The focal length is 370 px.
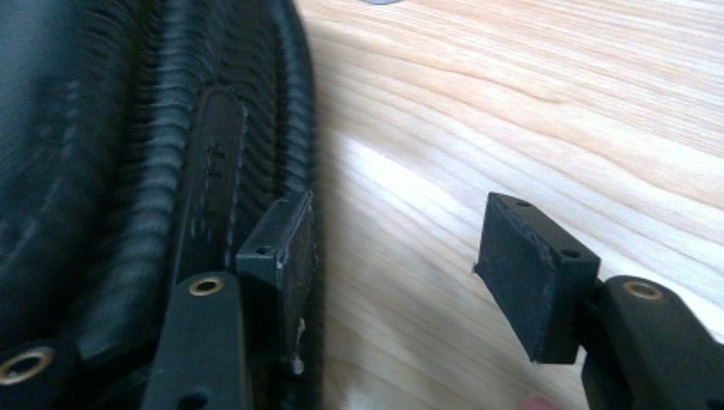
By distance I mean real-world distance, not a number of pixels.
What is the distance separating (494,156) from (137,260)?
12.2 cm

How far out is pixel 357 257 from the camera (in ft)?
0.448

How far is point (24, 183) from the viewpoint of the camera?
0.083 metres

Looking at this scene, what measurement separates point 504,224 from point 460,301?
0.045 meters

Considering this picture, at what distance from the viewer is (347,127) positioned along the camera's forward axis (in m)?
0.162

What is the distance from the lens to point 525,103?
0.149 m

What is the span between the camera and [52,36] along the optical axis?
0.320ft

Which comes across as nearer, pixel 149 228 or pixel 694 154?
pixel 149 228

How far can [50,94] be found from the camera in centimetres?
9.2

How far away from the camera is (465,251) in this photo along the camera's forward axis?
129 millimetres

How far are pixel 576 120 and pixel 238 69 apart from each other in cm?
12.9

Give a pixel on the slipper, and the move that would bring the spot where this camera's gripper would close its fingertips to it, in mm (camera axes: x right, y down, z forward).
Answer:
(128, 128), offset (-76, -28, -6)

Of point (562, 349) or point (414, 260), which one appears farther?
point (414, 260)

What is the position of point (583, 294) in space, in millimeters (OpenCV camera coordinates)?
(42, 17, 70)

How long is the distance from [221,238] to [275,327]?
0.099ft

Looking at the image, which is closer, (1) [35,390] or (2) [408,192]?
(1) [35,390]

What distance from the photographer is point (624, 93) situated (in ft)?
0.468

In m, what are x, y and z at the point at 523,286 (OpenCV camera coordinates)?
(0.035, 0.017, 0.079)
